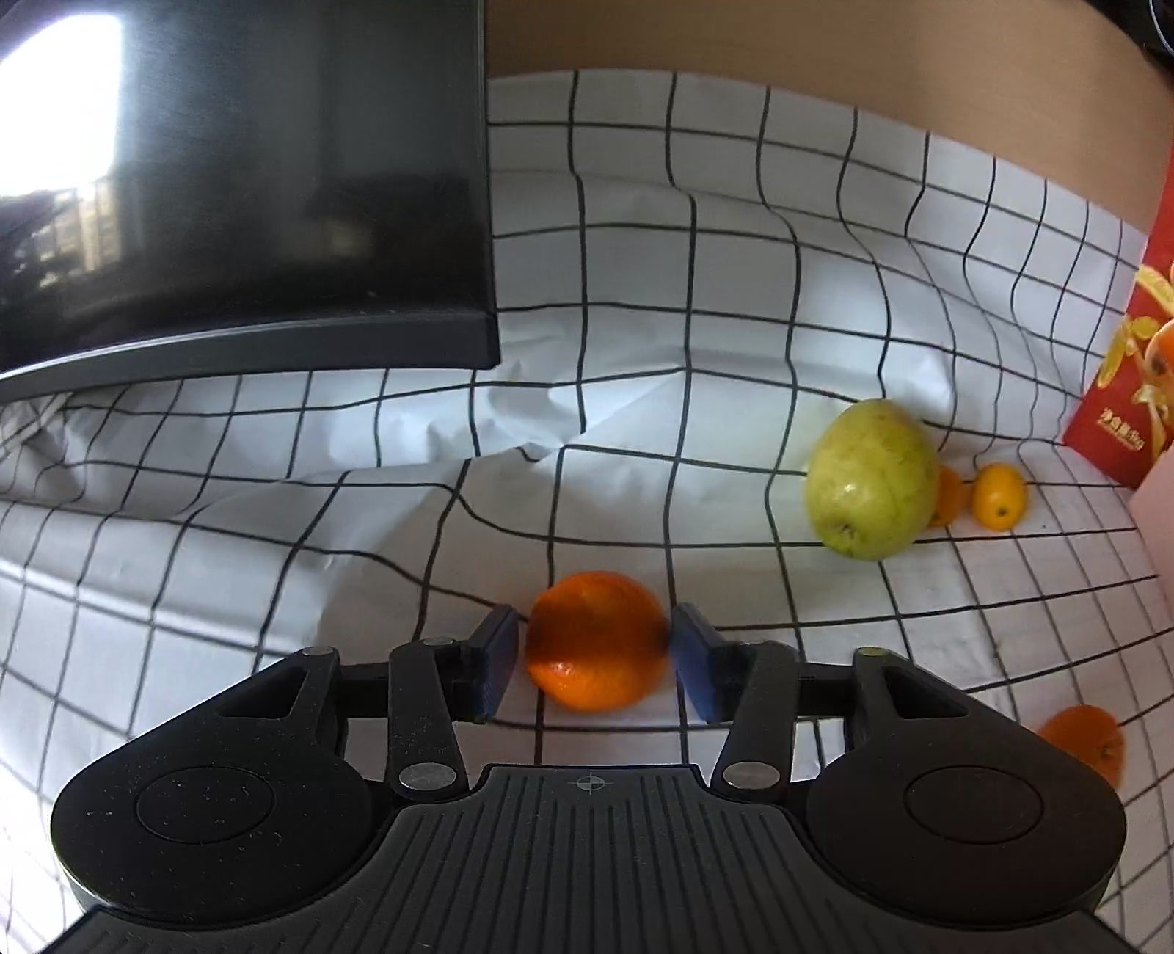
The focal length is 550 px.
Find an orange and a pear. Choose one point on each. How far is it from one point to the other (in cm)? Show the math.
Orange: pixel (596, 637), depth ≈ 13.0 cm
Pear: pixel (870, 492), depth ≈ 18.5 cm
Difference in the image plane ≈ 10.9 cm
Depth difference = 18.5 − 13.0 = 5.5 cm
Total distance = √(difference in the image plane² + depth difference²) = √(10.9² + 5.5²) = 12.2 cm
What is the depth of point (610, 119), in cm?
21.9
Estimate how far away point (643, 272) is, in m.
0.23
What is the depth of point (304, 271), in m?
0.14
